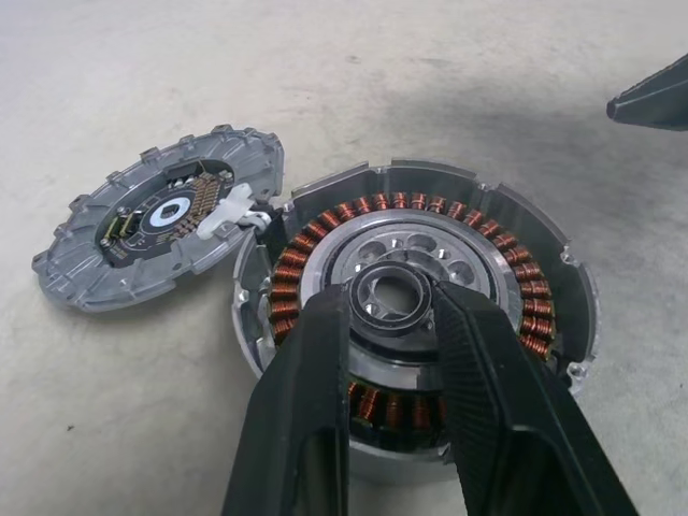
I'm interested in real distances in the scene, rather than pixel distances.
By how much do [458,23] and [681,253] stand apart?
0.597ft

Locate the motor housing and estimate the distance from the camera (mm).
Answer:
(414, 312), 105 mm

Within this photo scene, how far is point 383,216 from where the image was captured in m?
0.127

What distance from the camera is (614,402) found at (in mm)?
107

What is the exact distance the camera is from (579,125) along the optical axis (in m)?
0.181

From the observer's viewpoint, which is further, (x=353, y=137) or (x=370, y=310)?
(x=353, y=137)

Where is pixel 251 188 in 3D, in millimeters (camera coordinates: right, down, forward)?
(-30, -23, 137)

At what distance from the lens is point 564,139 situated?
175mm

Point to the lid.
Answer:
[161,227]

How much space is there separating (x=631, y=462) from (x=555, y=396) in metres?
0.058

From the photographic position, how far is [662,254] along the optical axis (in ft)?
0.440

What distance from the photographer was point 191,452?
0.345 feet

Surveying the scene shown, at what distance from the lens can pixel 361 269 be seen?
0.112 metres

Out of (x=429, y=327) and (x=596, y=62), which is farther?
(x=596, y=62)

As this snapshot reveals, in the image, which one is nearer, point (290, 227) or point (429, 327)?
point (429, 327)

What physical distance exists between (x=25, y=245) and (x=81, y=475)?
91 mm

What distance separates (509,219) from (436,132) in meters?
0.071

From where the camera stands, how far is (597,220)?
0.476 ft

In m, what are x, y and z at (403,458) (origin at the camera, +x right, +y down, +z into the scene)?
(0.012, 0.041, 0.086)
